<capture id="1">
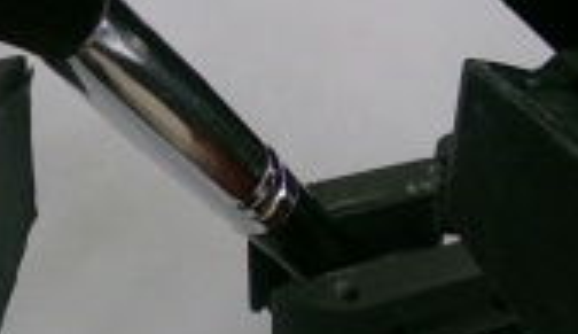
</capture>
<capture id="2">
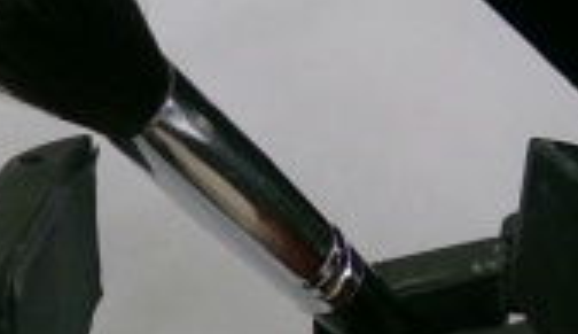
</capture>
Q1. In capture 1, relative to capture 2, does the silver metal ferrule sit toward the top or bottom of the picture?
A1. top

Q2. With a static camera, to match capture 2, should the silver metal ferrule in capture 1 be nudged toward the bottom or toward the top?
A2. toward the bottom

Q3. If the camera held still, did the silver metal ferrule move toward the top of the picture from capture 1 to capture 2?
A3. no

